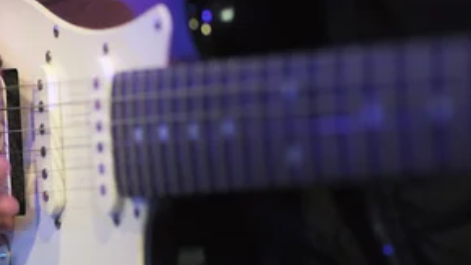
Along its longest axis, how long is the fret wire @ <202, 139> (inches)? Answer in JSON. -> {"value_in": 2.4}
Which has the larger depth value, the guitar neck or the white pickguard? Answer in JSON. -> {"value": "white pickguard"}
